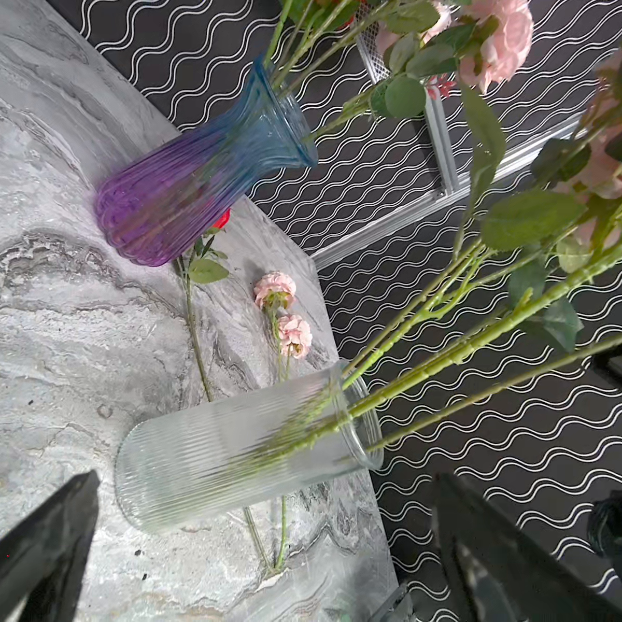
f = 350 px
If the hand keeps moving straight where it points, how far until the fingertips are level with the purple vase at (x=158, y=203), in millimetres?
Estimated 279 millimetres.
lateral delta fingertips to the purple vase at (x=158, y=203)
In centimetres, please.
Maybe 10.0 centimetres to the left.
